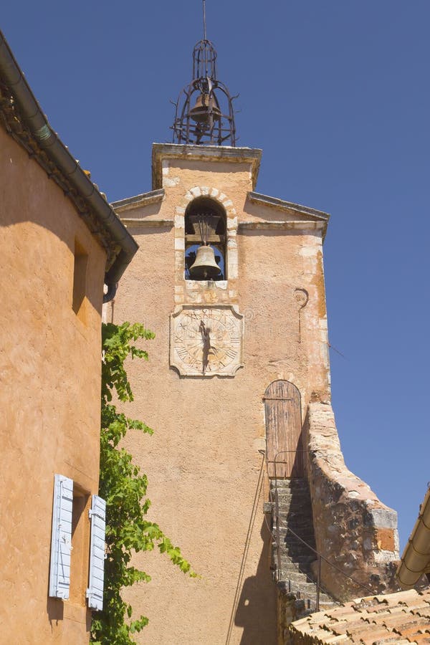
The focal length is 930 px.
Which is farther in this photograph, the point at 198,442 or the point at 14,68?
the point at 198,442

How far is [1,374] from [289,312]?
30.7 ft

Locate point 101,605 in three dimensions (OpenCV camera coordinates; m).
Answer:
(-1.01, 2.52, 8.29)

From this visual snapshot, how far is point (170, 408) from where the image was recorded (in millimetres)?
14844

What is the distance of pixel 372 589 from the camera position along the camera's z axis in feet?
38.8

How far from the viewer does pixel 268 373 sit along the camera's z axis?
597 inches

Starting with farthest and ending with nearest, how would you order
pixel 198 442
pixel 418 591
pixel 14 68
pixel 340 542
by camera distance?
pixel 198 442 → pixel 340 542 → pixel 418 591 → pixel 14 68

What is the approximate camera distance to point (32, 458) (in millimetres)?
7051

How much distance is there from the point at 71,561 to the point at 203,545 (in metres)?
6.28

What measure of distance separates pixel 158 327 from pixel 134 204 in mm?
2228

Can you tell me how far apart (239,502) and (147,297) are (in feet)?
12.2

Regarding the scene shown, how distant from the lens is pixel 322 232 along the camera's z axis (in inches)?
640

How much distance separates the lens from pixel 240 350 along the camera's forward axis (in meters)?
15.2

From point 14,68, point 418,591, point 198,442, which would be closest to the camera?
point 14,68

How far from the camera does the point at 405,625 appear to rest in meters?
7.17

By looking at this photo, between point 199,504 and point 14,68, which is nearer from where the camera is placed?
point 14,68

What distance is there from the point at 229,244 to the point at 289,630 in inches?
276

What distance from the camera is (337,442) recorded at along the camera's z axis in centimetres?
1427

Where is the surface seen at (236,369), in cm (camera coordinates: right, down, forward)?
(34, 76, 1512)

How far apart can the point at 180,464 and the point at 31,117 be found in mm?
8164

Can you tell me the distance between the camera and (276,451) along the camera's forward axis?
14.7 meters

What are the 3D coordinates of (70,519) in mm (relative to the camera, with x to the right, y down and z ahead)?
(-1162, 1583, 7512)

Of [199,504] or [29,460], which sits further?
[199,504]
